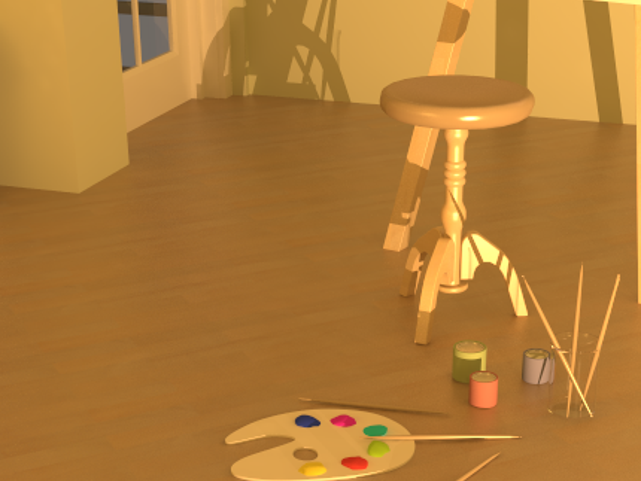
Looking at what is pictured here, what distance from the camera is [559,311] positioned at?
3206 millimetres

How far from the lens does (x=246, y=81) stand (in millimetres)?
5361

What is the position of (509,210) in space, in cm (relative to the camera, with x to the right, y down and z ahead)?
(56, -9, 396)

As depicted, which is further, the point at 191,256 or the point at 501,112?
the point at 191,256

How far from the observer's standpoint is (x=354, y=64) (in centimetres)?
521

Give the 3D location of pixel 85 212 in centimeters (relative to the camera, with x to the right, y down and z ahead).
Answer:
(-69, -8, 398)

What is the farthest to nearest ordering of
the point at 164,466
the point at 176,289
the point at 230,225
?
the point at 230,225, the point at 176,289, the point at 164,466

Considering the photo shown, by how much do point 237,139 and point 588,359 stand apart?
237cm

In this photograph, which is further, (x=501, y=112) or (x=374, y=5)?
(x=374, y=5)

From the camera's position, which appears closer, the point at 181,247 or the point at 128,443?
the point at 128,443

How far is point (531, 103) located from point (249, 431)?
97 cm

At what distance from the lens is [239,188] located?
4.19 m

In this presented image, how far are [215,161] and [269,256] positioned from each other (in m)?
0.96

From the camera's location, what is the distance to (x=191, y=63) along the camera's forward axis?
5.29m

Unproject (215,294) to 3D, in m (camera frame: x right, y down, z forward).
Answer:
(-0.26, 0.14, 3.34)

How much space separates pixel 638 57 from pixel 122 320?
1389mm

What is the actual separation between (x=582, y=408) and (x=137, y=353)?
1.01 meters

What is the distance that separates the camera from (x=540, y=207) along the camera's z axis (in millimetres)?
3987

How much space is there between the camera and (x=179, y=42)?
5.18 metres

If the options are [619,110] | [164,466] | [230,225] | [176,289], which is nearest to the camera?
[164,466]

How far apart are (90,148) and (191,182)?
1.08ft

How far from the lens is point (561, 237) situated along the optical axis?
3727 mm

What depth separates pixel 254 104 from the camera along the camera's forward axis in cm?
523
